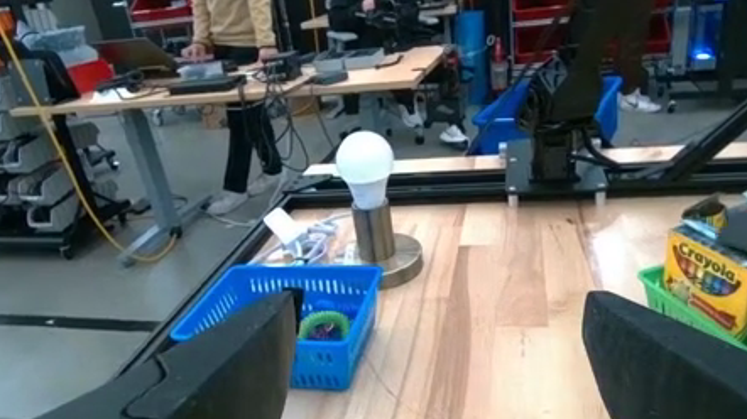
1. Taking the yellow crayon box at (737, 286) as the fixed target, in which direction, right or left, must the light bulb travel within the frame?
right
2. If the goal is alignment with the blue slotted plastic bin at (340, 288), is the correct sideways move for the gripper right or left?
left
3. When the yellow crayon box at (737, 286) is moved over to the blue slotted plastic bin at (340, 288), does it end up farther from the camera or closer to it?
farther
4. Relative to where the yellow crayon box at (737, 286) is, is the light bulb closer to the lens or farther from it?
farther
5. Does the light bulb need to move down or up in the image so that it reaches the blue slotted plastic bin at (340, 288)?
down
